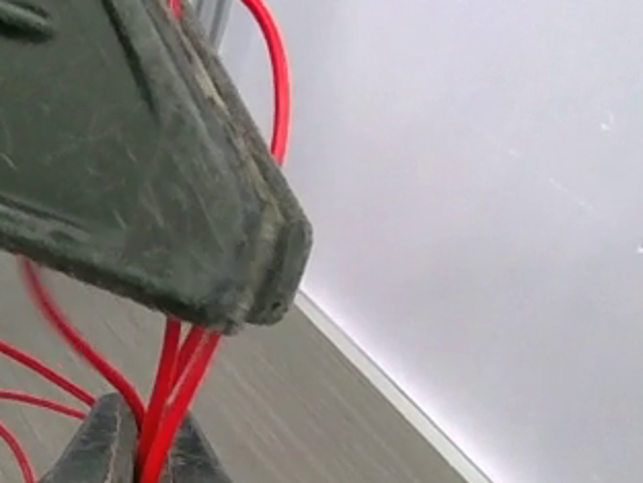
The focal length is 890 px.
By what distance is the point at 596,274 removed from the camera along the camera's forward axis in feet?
2.24

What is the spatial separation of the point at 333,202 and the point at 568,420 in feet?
0.95

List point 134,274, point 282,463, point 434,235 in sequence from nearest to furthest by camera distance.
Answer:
point 134,274
point 282,463
point 434,235

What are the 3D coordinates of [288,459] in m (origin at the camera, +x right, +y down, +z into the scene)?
(-0.027, 0.175, 0.710)

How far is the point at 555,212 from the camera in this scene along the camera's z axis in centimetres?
69.8

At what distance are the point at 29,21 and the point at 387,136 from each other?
712 millimetres

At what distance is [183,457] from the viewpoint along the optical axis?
0.11m

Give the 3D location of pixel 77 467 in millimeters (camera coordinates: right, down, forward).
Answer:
(-30, 28, 105)

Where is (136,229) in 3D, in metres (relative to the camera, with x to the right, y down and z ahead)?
(-0.020, -0.001, 0.094)

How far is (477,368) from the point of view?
2.535ft

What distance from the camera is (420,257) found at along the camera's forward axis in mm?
796

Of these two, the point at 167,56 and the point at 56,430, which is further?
the point at 56,430

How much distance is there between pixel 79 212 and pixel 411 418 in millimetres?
727

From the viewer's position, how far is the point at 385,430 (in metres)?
0.77

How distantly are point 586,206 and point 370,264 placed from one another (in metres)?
0.22

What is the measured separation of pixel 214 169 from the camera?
0.308 feet

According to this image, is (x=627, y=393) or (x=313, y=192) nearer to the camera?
(x=627, y=393)

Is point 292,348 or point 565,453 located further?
point 292,348

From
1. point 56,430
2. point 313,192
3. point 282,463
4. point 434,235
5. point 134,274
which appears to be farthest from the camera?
point 313,192

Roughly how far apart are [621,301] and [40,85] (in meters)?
0.62

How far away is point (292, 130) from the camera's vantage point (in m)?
0.89

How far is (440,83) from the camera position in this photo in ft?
2.47

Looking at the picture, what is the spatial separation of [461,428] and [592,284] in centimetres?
18.5
